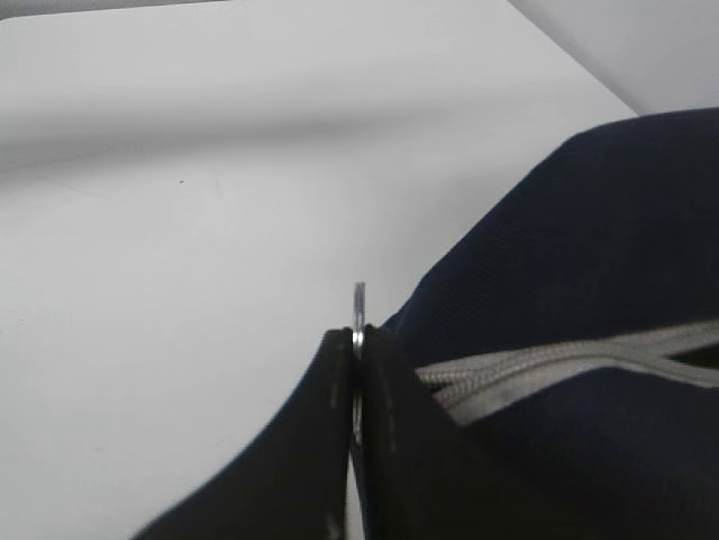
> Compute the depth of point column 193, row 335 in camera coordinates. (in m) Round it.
That's 0.36 meters.
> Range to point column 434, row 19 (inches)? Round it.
Approximately 28 inches.
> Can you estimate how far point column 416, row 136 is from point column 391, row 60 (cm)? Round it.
15 centimeters or so.
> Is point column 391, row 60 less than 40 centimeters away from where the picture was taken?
No.
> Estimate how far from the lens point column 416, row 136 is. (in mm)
The camera is 537 millimeters from point column 416, row 136.
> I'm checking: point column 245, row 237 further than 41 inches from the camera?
No.
